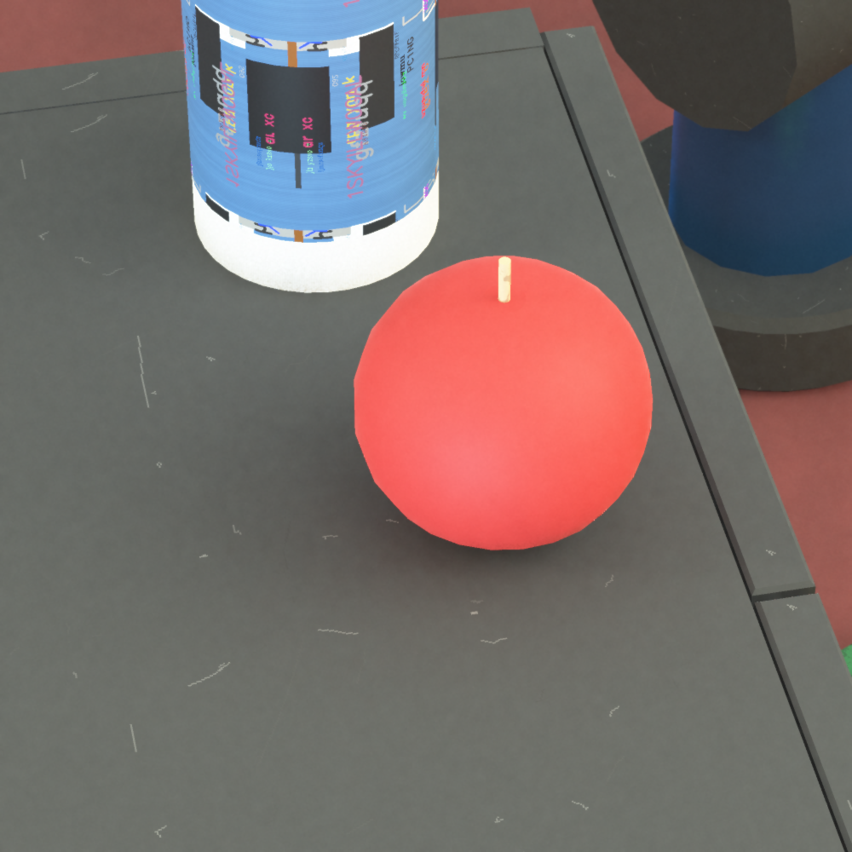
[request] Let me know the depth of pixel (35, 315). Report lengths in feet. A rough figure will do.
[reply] Around 3 ft.
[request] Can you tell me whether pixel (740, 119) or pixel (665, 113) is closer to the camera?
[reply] Pixel (740, 119).
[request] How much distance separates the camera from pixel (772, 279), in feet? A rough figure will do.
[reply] Around 4 ft.
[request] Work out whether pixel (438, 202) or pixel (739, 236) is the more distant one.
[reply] Pixel (739, 236).
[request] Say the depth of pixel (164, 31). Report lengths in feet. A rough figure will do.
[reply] Around 5 ft.
